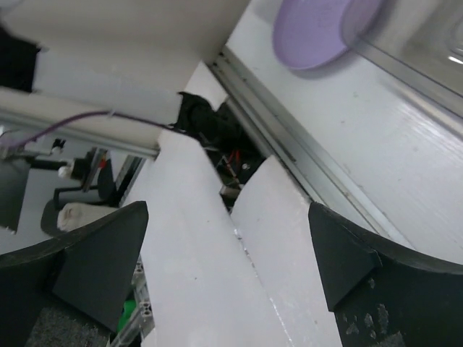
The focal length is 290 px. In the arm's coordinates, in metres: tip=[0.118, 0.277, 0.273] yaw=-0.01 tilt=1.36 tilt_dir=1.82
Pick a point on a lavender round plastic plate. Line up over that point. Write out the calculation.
Lavender round plastic plate: pixel (307, 40)
Where the gripper would land: (413, 244)
Gap right in the image ~ -0.086 m
Gap up in the image ~ 0.337 m
Image right, in the arm's axes = (cos(yaw), sin(yaw)) = (cos(-0.01), sin(-0.01)) = (1.000, -0.010)
Image up, in the arm's axes = (-sin(yaw), cos(yaw)) = (0.010, 1.000)
Move = gap right * image right + gap up * image up = -0.086 * (1.000, -0.010) + 0.337 * (0.010, 1.000) = (-0.083, 0.338) m
Target = tip + move = (0.118, 0.277) + (-0.083, 0.338) = (0.035, 0.615) m
Length of the move = sqrt((-0.083)**2 + 0.338**2) = 0.348 m
Lined up to begin with (within 0.02 m)? 0.348 >= 0.02, so no
